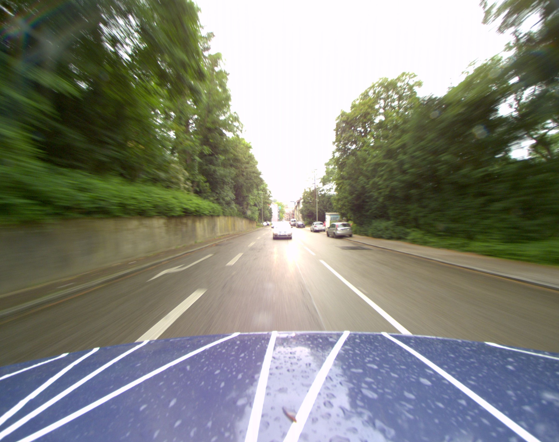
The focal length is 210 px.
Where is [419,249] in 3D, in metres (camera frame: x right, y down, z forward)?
(7.52, 1.52, 11.61)

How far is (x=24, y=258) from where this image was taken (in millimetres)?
5099

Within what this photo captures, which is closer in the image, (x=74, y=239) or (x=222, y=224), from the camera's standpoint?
(x=74, y=239)

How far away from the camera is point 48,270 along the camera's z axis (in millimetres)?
5617

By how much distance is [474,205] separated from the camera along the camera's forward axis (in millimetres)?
8824

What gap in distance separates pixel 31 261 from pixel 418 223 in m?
16.4

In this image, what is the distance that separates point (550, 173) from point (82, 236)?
14.9m

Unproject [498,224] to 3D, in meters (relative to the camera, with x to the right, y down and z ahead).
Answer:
(8.04, 0.12, 8.05)

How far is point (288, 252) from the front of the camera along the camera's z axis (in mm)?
11224

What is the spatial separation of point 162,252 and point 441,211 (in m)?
14.3

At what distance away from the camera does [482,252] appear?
28.2 ft

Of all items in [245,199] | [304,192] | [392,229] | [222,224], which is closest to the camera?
[392,229]

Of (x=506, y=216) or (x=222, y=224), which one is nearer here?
(x=506, y=216)

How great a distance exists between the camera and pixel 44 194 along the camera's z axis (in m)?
5.20

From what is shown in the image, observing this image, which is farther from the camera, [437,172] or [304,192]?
[304,192]

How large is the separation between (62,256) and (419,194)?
14787mm

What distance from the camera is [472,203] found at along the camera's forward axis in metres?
9.00

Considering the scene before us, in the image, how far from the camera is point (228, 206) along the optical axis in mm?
24343

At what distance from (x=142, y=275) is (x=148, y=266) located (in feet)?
3.81

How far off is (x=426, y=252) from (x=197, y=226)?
48.0 feet

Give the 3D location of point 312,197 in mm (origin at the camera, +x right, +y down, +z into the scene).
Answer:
(10171, -7280, 66460)

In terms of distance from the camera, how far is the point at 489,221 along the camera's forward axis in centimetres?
842

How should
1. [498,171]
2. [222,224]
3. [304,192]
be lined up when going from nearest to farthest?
[498,171], [222,224], [304,192]
